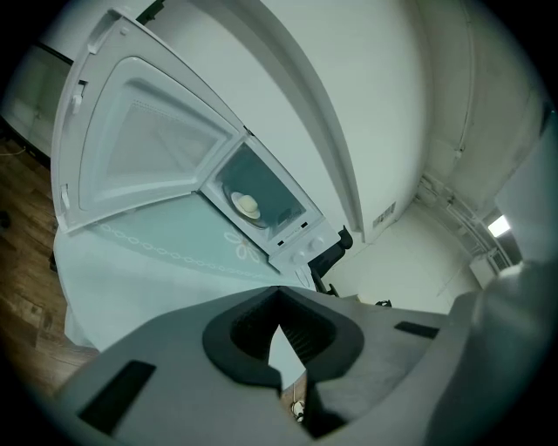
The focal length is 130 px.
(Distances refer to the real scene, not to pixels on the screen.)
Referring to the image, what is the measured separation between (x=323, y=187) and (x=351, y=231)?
127.1 centimetres

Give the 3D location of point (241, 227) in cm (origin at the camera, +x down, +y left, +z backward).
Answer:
(1.7, 12.3, -42.9)

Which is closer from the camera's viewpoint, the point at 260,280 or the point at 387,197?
the point at 260,280

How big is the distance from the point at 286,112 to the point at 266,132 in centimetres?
17.5

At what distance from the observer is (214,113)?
0.169m

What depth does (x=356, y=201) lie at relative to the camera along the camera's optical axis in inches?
54.80

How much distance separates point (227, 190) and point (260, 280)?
33.3 cm

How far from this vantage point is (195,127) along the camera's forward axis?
174mm

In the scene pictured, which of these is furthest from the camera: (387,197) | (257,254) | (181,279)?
(387,197)

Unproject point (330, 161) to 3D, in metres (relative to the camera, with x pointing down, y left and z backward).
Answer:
(-0.517, -0.430, -1.011)

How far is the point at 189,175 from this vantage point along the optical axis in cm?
28.8

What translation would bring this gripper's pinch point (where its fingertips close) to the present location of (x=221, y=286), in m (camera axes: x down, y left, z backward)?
(0.084, 0.131, -0.145)

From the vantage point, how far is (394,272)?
1973 millimetres

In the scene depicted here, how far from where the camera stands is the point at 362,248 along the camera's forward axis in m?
2.486

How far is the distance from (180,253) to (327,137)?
109.4 centimetres

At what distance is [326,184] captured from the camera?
117.5 centimetres

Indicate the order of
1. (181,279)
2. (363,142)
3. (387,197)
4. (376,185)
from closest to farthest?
(181,279), (363,142), (376,185), (387,197)

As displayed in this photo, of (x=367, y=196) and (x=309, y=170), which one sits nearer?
(x=309, y=170)

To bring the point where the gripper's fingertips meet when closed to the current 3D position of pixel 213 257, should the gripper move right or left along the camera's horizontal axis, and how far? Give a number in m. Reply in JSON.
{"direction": "left", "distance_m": 0.164}

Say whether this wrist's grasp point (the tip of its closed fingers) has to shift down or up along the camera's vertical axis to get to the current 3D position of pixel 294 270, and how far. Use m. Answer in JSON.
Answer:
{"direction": "down", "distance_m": 0.119}

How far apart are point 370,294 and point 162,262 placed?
2.998m

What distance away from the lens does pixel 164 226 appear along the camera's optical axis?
0.226m

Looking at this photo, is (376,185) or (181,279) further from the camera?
(376,185)

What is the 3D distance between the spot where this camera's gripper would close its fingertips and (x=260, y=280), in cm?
28.7

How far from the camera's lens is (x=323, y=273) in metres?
1.440

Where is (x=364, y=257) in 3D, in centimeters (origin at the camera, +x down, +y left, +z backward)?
(71.7, -176.8, -238.4)

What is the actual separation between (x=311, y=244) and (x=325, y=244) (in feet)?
0.157
